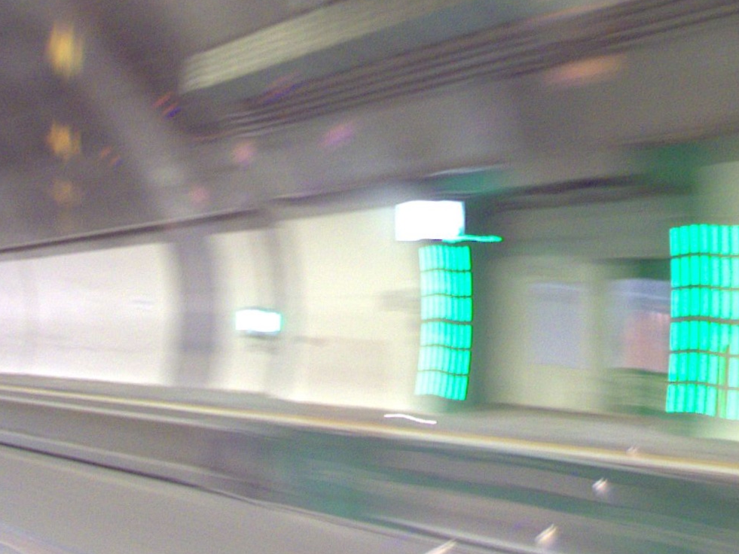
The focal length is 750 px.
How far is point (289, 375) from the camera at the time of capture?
12.5 metres

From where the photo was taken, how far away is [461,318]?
10.6 metres

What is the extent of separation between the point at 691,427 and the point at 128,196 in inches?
454

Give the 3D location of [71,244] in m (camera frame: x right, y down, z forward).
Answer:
(-7.12, -0.75, 17.60)

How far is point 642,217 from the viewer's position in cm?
1027

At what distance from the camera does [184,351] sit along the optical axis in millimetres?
15171

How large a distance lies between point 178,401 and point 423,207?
5.56 m

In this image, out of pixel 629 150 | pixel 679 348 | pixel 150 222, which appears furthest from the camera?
pixel 150 222

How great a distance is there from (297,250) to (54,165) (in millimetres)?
7006

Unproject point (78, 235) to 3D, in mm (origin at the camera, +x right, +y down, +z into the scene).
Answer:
(-6770, -938, 17216)

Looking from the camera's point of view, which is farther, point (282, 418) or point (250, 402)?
point (250, 402)

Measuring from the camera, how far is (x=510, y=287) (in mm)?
11369

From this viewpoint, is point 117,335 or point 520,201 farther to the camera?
point 117,335

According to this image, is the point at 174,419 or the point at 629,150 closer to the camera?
the point at 629,150

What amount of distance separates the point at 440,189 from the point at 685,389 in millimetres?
4085

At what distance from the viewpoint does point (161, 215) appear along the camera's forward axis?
15.2 meters

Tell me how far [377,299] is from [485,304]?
1649mm

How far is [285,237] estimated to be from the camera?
498 inches

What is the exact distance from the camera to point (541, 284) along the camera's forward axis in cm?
1108

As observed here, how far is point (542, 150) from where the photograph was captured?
370 inches

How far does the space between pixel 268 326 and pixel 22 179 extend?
25.7 feet

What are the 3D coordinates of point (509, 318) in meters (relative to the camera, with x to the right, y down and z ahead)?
(2.08, 0.62, 11.35)

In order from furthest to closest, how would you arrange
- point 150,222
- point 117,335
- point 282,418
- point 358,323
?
point 117,335
point 150,222
point 358,323
point 282,418
